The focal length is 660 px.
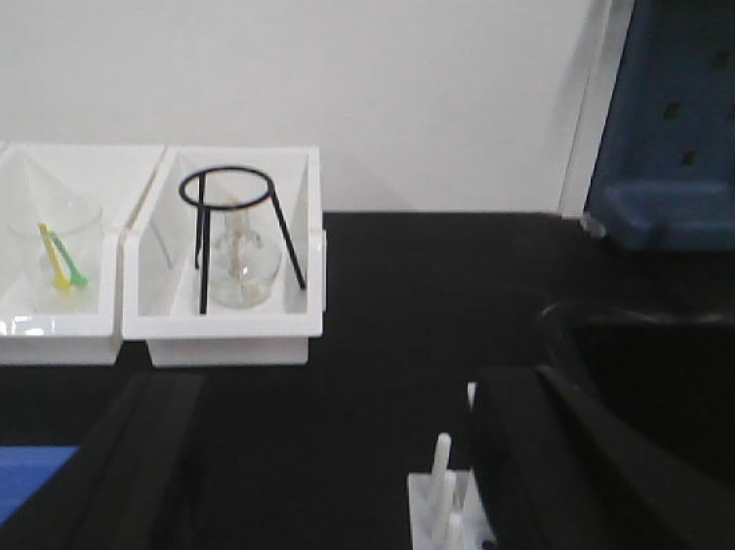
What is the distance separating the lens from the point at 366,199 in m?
0.782

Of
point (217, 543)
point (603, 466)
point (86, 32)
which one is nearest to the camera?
point (603, 466)

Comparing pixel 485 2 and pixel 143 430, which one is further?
pixel 485 2

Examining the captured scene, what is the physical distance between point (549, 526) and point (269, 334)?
0.445 meters

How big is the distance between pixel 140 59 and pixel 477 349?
1.472ft

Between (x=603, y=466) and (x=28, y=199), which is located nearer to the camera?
(x=603, y=466)

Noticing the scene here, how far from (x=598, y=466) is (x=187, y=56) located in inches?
26.47

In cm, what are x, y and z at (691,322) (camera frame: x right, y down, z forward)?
(30.7, 4.4, 64.6)

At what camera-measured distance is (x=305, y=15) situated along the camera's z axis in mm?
658

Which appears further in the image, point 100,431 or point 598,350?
point 598,350

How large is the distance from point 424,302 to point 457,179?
0.633 ft

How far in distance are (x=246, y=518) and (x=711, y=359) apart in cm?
42.9

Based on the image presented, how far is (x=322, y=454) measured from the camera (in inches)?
19.49

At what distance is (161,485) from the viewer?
0.085 meters

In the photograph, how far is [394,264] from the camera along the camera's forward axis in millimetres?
698

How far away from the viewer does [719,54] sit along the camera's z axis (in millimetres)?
675

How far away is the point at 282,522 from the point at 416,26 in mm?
487

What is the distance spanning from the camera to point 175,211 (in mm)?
629

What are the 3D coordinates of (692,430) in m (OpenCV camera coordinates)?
(0.256, 0.122, 0.543)

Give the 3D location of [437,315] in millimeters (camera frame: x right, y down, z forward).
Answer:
(67, 39, 632)

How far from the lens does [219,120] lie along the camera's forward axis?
716 mm

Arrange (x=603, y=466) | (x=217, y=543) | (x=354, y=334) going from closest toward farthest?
1. (x=603, y=466)
2. (x=217, y=543)
3. (x=354, y=334)

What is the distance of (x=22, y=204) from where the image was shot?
0.644 meters
